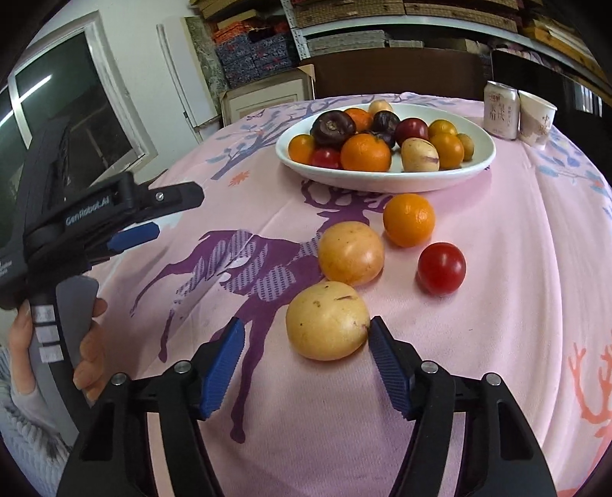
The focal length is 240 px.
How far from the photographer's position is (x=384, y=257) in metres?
0.141

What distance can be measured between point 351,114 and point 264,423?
12.27 inches

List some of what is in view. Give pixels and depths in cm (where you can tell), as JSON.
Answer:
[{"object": "yellow-orange fruit", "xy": [351, 253], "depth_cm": 12.9}, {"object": "pale yellow fruit", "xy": [327, 321], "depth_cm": 10.3}, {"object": "drink can", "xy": [501, 111]}, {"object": "red tomato", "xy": [442, 268], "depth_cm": 11.3}, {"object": "white bowl", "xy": [383, 180], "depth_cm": 15.7}, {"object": "paper cup", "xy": [537, 119]}]

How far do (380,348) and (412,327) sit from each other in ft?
0.117

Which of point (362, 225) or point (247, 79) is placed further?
point (247, 79)

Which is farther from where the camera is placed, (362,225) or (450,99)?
(450,99)

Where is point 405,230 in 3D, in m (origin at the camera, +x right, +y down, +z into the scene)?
(0.062, -0.019, 0.140)

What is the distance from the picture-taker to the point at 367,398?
100 mm

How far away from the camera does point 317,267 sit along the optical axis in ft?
0.537

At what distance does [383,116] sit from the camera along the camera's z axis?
0.231m

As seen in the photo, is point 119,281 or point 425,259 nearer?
point 425,259

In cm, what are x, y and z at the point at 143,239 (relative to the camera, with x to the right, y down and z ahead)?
(-16.7, -2.2, 19.7)

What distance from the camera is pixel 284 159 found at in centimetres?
21.1

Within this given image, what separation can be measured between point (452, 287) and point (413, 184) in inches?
3.33

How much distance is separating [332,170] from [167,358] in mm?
190

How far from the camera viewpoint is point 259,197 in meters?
0.245

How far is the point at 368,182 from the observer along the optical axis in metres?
0.166

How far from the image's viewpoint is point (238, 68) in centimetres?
108.5
